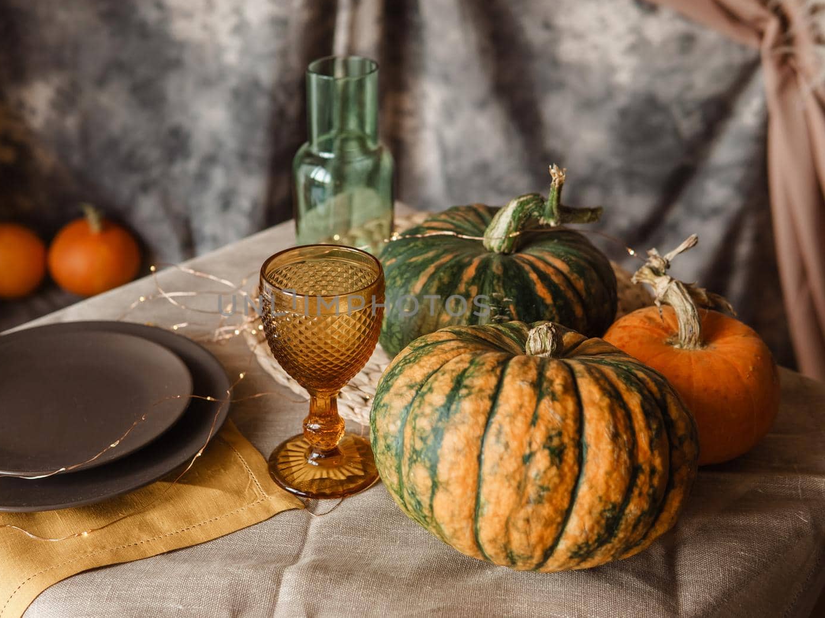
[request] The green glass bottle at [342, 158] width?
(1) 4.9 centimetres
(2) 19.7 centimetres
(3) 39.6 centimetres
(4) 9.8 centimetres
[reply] 4
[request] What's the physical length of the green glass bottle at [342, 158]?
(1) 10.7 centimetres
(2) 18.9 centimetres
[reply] 2
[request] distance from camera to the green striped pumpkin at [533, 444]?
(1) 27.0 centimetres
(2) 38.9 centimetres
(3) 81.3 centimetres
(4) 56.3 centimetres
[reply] 3
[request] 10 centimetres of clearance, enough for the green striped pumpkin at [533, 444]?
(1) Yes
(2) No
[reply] 2
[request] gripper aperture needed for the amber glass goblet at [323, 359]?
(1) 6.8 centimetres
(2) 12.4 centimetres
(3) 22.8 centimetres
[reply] 1
